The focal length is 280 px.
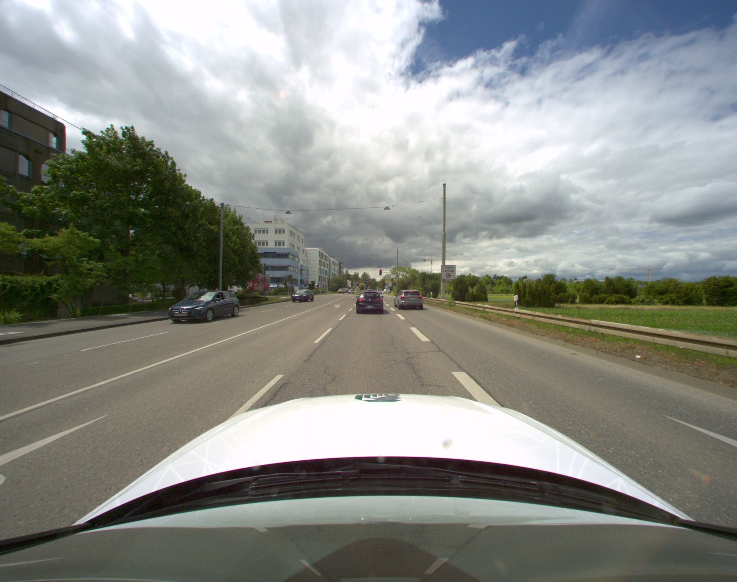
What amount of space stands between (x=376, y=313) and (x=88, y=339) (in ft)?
42.7

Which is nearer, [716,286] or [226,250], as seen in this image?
[226,250]

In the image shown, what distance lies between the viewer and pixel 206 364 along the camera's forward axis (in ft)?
18.9

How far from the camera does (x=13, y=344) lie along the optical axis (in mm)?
8357

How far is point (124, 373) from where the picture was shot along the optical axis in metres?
5.17

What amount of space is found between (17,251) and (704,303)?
82905 millimetres

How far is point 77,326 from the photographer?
11.2 m

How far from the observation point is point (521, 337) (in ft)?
28.0

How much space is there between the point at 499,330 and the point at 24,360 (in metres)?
13.2

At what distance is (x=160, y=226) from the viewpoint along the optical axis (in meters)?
18.9

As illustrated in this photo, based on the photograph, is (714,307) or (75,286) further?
(714,307)

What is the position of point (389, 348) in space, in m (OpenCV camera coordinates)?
(0.41, 1.53, 7.23)

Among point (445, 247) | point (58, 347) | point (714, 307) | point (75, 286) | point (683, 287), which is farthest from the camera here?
point (683, 287)

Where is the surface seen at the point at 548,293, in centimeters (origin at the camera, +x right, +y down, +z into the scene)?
(2726, 61, 4288)

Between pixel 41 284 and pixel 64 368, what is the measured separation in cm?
1360

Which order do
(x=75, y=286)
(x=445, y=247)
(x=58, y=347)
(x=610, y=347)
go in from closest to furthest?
(x=610, y=347) → (x=58, y=347) → (x=75, y=286) → (x=445, y=247)

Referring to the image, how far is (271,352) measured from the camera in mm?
6851

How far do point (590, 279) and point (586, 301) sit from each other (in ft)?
16.5

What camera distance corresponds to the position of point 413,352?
21.9ft

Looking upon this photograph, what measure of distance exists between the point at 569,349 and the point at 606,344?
0.85m

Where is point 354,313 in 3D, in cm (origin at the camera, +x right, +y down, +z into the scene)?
(-121, 156, 1770)

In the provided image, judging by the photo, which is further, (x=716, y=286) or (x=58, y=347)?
(x=716, y=286)

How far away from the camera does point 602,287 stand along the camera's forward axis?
50471 millimetres
